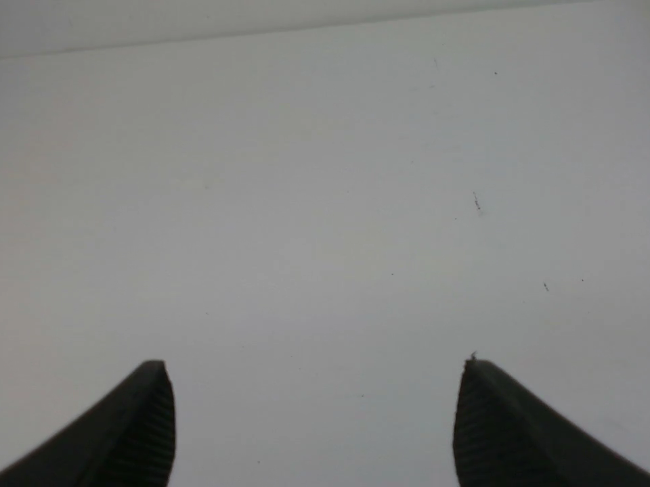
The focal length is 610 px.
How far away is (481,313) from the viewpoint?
0.990ft

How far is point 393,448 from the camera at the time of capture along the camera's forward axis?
0.253 metres

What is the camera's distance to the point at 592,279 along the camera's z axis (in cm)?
31.5

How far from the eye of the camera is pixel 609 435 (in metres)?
0.253

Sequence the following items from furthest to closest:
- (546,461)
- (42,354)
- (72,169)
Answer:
(72,169) → (42,354) → (546,461)

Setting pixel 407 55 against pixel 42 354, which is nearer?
pixel 42 354

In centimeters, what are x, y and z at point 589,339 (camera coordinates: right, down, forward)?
(12.2, 4.4, 28.8)

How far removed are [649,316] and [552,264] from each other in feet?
0.166

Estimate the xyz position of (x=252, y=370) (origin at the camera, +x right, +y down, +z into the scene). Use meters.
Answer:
(-0.034, 0.060, 0.283)

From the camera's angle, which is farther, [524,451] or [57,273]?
[57,273]

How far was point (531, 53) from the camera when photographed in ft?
1.596

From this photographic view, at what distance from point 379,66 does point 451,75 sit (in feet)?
0.185

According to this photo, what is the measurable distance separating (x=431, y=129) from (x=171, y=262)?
0.646 ft

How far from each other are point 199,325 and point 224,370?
3.2 centimetres

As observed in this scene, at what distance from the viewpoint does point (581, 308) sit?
0.301m

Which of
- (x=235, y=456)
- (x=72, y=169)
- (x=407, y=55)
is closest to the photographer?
(x=235, y=456)

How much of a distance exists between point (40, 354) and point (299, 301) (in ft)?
0.427

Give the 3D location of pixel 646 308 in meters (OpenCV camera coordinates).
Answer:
(0.154, 0.031, 0.299)

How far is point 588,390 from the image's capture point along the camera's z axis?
268mm

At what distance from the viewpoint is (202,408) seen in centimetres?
27.0

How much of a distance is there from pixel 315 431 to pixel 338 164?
0.620 ft

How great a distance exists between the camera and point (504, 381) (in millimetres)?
106

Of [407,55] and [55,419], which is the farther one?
[407,55]
